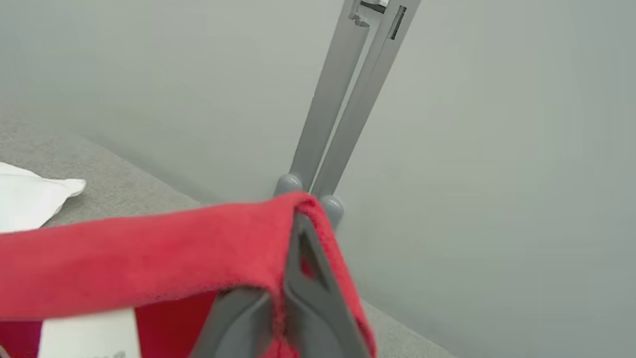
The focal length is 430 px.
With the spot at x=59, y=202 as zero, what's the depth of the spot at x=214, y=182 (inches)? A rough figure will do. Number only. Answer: 15
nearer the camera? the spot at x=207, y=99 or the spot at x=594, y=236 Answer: spot at x=594, y=236
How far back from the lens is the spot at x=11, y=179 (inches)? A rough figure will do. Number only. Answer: 11
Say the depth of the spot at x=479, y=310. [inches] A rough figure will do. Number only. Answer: 23
